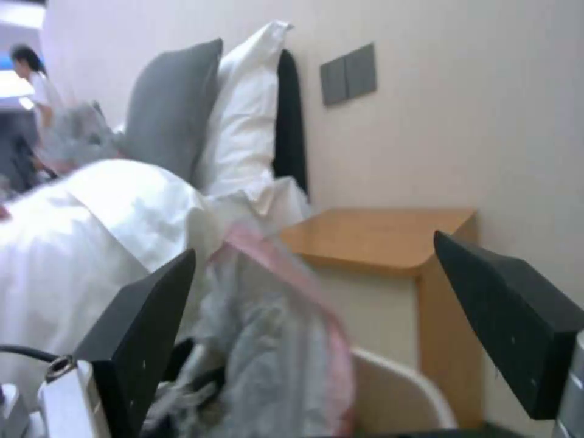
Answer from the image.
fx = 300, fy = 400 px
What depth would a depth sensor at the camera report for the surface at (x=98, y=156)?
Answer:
About 68.6 cm.
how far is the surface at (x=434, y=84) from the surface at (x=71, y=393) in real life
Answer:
About 75.7 cm.
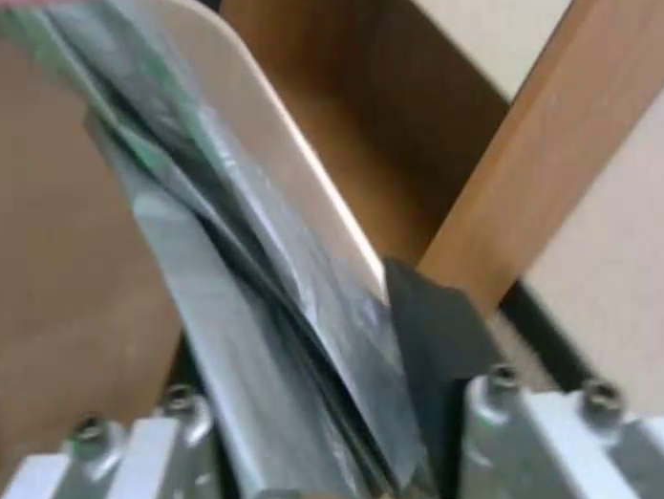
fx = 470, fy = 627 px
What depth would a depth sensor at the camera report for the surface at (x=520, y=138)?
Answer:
About 37.5 cm.
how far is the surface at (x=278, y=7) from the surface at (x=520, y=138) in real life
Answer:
About 40.2 cm.
